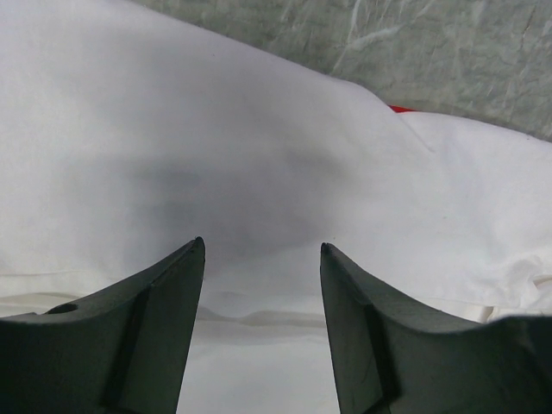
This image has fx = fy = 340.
**Give me the side offset to the white cloth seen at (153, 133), measured from the fingertips. No need to be exact. Reply in plain English.**
The lateral move that lines the hand up with the white cloth is 5cm to the left.

**How far does the hand have to reach forward to get level with the white cloth? No need to be exact. Reply in plain English.**
The remaining forward travel before the fingers are even with the white cloth is 4cm.

